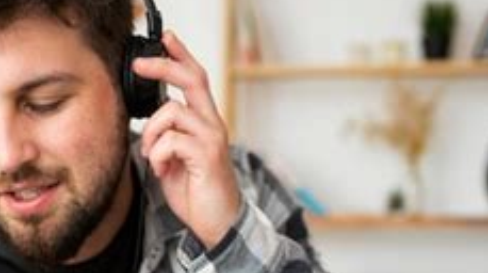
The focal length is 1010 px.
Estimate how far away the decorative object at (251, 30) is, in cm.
354.1
